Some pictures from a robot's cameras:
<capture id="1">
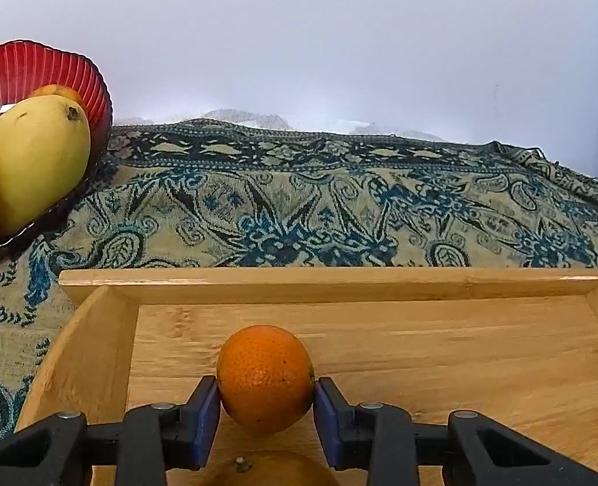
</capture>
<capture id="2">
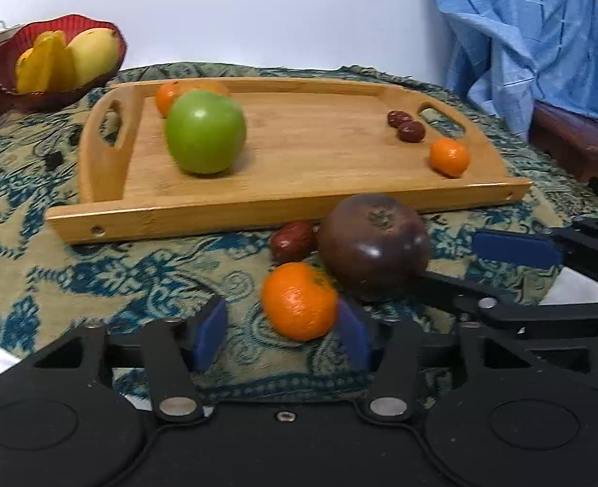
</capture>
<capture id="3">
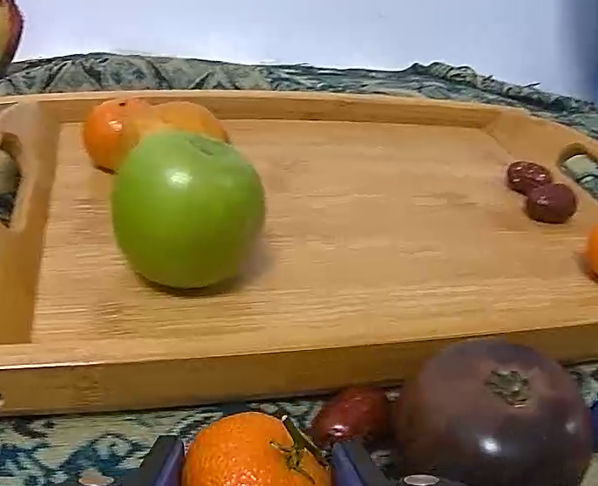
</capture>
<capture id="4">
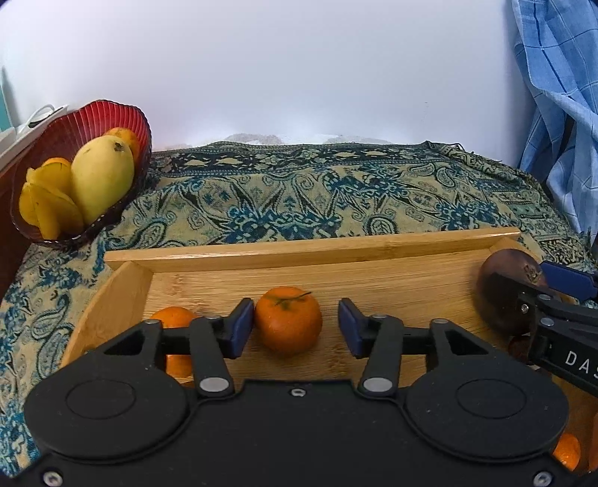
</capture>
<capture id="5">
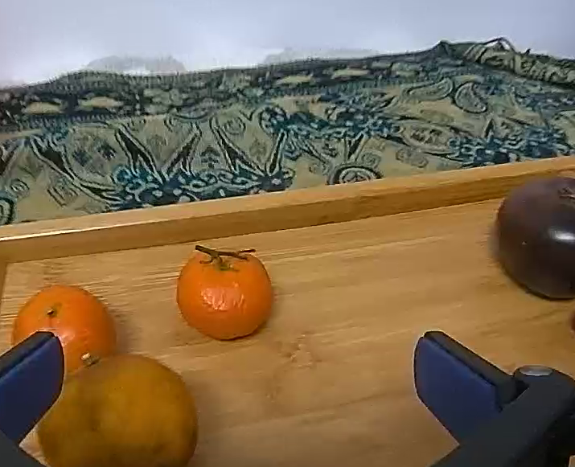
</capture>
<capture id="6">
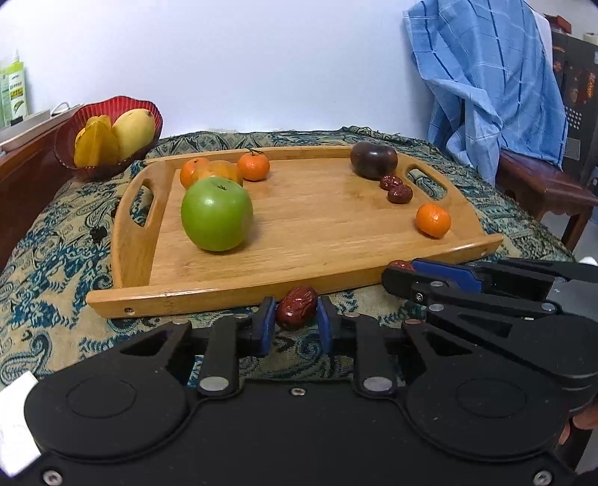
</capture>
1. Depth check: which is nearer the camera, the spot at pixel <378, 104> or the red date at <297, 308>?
red date at <297, 308>
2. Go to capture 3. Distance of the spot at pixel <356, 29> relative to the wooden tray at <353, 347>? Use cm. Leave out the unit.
63.5
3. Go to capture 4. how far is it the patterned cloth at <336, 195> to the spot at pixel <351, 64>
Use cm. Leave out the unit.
27.9
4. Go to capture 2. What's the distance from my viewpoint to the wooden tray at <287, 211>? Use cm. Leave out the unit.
22.2
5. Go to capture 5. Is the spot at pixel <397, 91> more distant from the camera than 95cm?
no
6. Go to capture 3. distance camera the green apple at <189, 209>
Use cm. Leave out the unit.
22.9
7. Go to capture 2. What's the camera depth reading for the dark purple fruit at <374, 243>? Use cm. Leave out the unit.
18.5
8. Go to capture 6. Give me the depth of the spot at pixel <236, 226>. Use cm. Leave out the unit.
21.2
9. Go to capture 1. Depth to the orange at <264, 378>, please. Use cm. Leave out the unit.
13.4
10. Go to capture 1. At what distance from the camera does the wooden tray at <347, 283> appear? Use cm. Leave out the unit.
23.1
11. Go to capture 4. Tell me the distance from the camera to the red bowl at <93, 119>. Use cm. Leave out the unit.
30.2
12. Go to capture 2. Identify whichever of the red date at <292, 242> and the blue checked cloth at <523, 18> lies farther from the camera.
blue checked cloth
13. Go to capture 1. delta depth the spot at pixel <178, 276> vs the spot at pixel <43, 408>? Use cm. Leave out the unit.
7.9
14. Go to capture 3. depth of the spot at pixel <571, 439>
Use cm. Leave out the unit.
17.8
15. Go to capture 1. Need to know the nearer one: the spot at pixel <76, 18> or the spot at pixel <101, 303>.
spot at pixel <101, 303>
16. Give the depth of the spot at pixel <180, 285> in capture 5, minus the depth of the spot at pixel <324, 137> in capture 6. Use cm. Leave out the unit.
-33.1
